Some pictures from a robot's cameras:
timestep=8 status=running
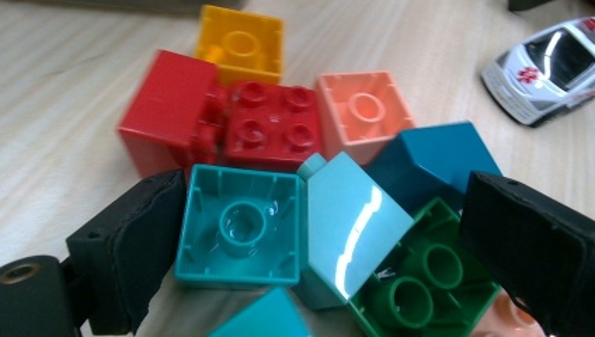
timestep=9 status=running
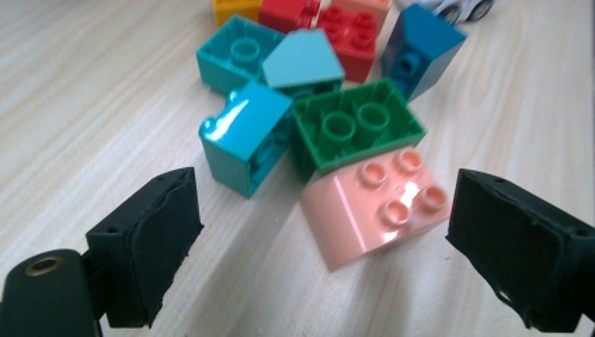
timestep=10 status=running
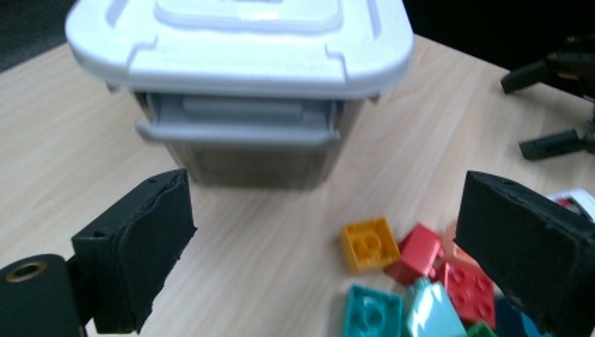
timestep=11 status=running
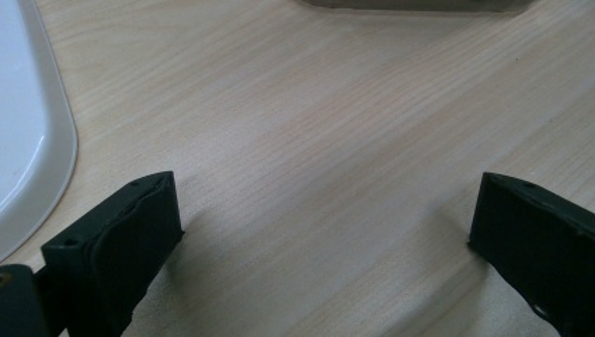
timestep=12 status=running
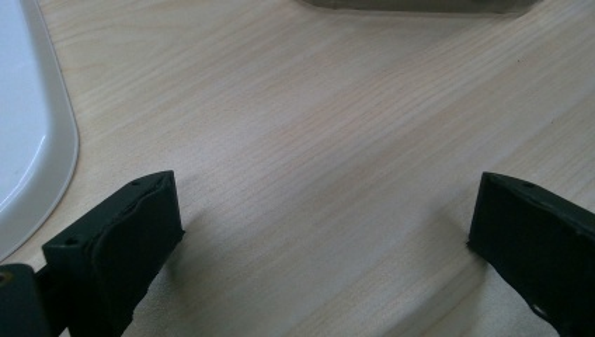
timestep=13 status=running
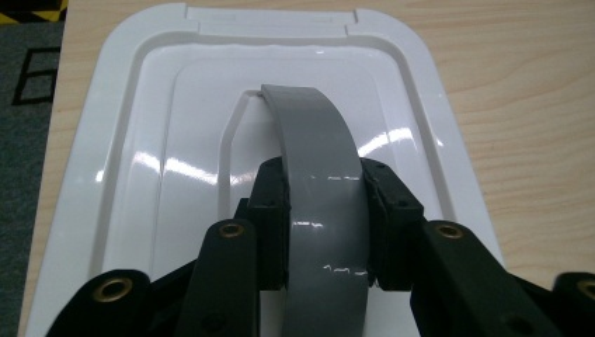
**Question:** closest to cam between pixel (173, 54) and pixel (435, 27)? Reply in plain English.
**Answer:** Pixel (173, 54) is closer to the camera.

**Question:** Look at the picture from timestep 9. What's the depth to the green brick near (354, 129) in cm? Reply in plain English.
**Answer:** Looks like 12.1 cm.

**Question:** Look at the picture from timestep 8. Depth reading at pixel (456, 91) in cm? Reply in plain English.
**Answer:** Maybe 16.6 cm.

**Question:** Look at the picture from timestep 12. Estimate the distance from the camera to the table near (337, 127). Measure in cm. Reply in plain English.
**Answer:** The depth is 11.9 cm.

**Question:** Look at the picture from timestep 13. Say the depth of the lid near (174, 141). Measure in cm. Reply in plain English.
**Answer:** Somewhere near 14.1 cm.

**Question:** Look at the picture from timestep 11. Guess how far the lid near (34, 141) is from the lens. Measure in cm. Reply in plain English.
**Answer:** Around 10.9 cm.

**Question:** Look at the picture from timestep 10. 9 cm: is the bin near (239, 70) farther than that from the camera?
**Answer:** Yes

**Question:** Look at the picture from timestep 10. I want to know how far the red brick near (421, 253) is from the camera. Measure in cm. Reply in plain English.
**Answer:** Roughly 19.7 cm from the viewpoint.

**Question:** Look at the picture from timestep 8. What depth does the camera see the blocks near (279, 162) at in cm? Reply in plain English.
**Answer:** Looks like 9.9 cm.

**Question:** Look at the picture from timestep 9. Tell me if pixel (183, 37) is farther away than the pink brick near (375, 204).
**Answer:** Yes

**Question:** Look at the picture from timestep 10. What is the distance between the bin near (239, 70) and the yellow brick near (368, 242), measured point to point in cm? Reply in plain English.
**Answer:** roughly 14.4 cm

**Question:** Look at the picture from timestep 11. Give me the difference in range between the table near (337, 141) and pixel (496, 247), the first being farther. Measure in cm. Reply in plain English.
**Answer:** 3.9 cm behind.

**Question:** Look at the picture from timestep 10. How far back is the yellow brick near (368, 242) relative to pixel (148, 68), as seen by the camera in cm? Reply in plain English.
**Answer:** The yellow brick near (368, 242) is farther by 8.1 cm.

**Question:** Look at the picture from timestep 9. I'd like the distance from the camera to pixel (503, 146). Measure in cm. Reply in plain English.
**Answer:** I'd say 15.6 cm.

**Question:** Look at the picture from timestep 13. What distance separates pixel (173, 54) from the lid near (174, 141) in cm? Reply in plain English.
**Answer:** ~5.1 cm

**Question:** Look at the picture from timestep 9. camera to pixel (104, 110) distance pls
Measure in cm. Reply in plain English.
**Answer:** Looks like 14.2 cm.

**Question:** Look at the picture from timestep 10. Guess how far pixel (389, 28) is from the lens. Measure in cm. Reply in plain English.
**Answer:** About 15.2 cm from the camera.

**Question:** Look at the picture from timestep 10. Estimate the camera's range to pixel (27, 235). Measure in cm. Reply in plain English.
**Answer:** Roughly 21.7 cm from the viewpoint.

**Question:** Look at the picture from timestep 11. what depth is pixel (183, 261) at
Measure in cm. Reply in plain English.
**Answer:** About 9.9 cm from the camera.

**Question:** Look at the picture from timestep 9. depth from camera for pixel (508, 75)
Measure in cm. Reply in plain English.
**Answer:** Roughly 18.2 cm.

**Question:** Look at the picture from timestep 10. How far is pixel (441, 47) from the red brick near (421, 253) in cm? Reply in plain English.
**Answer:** About 31.4 cm.

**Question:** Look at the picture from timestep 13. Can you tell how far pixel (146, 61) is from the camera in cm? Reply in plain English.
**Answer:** Roughly 15.5 cm.

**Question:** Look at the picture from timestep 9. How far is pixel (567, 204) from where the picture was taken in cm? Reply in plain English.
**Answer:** That's 14.3 cm.

